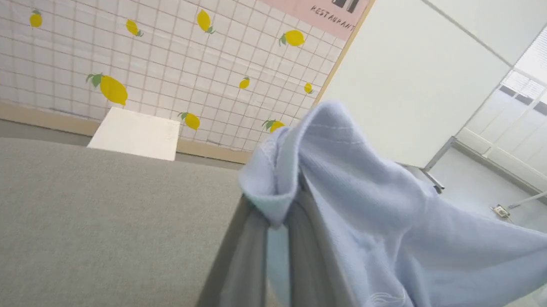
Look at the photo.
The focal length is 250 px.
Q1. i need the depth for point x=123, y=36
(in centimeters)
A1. 66.2 cm

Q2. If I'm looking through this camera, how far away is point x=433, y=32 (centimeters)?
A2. 111.9 cm

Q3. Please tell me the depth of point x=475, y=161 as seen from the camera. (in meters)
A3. 3.301 m

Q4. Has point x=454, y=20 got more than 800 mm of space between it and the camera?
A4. yes

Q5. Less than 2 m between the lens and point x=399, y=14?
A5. yes

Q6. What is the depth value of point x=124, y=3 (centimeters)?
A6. 61.1 cm

